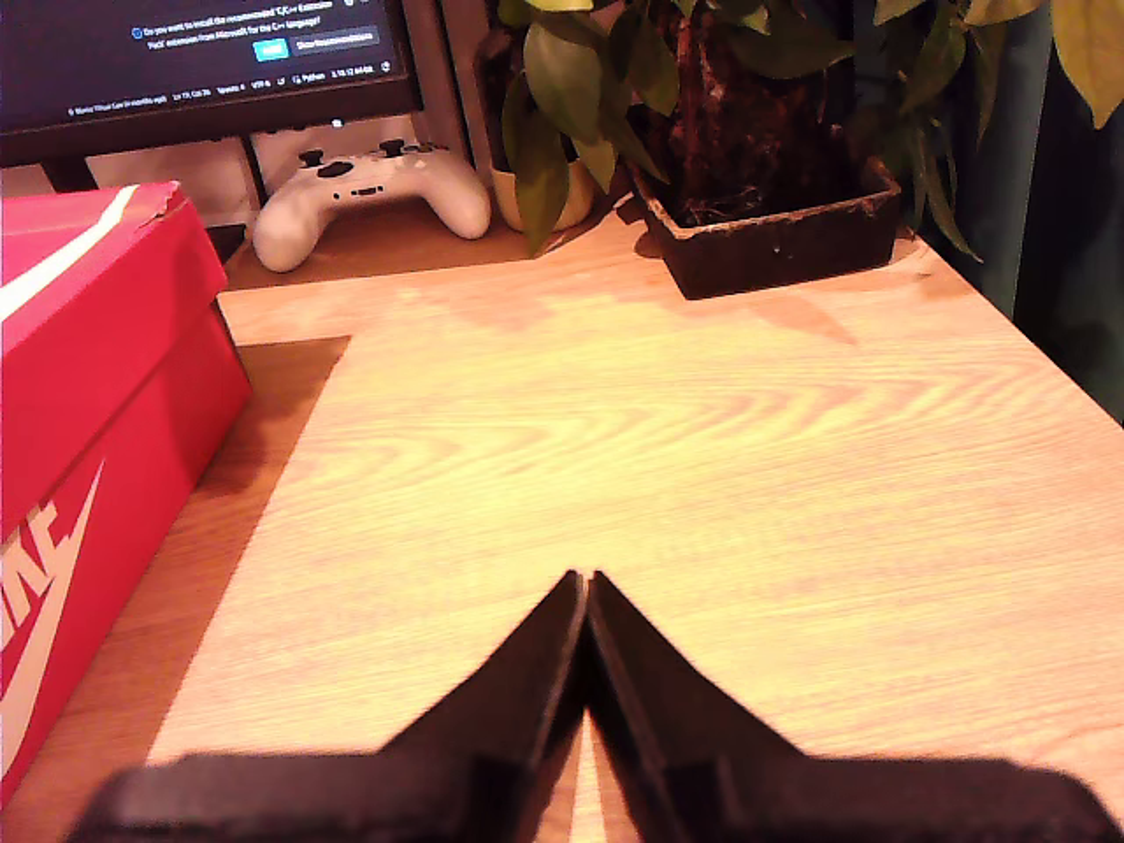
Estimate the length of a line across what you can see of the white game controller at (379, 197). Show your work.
Physical size ≈ 14.7 cm
Endpoints: (259, 218), (477, 180)
Size in pixels = √((477 - 259)² + (218 - 180)²) = 221 px
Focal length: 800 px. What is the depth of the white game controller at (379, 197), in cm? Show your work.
Depth = focal length · physical size / size in pixels = 800 · 14.7 / 221 = 53.2 cm
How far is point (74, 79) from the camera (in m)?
0.406
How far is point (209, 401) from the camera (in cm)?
37.4
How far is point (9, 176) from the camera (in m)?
0.479
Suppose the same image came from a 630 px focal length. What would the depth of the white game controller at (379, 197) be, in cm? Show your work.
Depth = focal length · physical size / size in pixels = 630 · 14.7 / 221 = 41.9 cm
